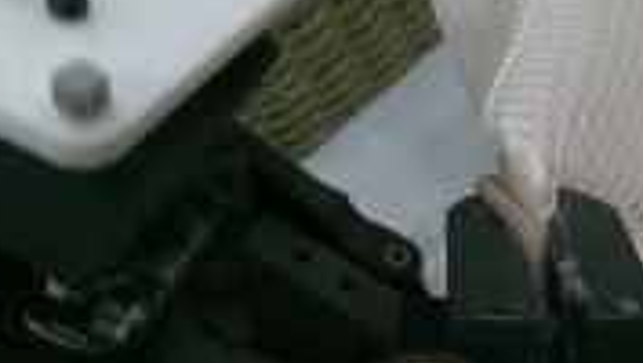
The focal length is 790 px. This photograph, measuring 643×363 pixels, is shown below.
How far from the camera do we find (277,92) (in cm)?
35.7

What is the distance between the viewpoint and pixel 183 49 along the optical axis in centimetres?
9.7

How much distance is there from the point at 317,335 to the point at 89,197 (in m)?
0.060

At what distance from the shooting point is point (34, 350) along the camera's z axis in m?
0.128

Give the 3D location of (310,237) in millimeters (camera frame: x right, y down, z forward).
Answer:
(-1, 11, 158)

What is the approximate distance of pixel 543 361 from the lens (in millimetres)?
78

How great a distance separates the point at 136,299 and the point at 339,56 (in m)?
0.246

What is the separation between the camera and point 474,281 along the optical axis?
0.085 m

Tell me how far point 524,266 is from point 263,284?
75mm

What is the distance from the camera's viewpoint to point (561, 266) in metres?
0.085

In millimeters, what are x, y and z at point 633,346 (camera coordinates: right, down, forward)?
(30, 16, 73)

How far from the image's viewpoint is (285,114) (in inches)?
14.40

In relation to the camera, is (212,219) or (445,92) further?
(445,92)

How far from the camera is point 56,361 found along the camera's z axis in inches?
5.01

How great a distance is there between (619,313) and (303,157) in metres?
0.317

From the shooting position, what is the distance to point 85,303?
0.430 ft

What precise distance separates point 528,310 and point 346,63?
0.299 m

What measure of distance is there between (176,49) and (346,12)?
0.266 metres

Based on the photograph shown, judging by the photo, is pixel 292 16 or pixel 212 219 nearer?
pixel 212 219

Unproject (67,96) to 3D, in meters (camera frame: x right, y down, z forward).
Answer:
(-0.025, -0.008, 0.087)
